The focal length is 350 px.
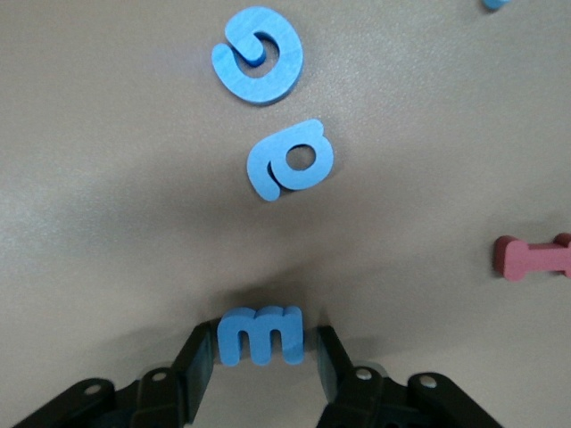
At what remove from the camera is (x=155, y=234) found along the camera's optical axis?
142 millimetres

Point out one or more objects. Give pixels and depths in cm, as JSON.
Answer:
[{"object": "red letter", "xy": [536, 257], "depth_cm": 13.1}]

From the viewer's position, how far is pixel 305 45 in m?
0.126

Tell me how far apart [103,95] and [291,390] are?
14.6 centimetres

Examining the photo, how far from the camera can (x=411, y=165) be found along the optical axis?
0.133m

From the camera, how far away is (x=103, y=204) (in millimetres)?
141

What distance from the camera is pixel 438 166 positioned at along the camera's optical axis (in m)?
0.133

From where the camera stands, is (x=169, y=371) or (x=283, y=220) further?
(x=283, y=220)

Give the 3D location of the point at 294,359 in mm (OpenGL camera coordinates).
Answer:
(3, -61, -146)

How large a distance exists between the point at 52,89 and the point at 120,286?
0.273 feet

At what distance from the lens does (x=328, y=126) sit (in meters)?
0.131

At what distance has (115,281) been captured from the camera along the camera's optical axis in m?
0.147

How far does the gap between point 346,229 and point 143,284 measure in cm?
8.9

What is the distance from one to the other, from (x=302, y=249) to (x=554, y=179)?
10.1 centimetres

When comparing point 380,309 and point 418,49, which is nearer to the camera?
point 418,49

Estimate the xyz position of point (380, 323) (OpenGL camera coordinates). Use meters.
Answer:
(0.040, -0.046, -0.147)

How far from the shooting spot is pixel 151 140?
13.5 centimetres

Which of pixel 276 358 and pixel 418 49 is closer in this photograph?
pixel 418 49
